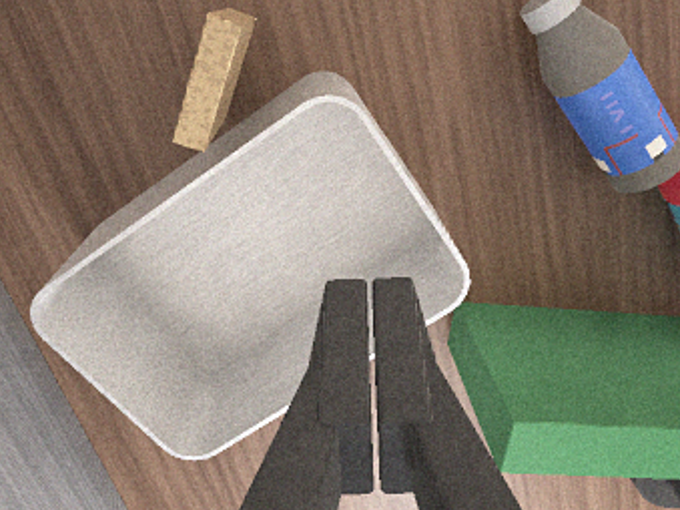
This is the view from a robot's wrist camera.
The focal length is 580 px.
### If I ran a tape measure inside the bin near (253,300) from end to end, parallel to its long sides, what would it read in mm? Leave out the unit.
202

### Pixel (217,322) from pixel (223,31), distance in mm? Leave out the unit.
218

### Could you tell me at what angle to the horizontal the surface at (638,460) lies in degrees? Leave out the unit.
0

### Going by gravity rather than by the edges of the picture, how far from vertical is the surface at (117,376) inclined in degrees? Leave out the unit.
0

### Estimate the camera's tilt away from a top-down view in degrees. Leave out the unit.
25

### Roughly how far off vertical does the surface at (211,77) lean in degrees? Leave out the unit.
89

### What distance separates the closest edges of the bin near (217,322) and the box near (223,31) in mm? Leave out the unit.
7

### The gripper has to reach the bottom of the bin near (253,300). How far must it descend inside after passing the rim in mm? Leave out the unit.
86

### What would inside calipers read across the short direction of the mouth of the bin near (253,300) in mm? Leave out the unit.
133

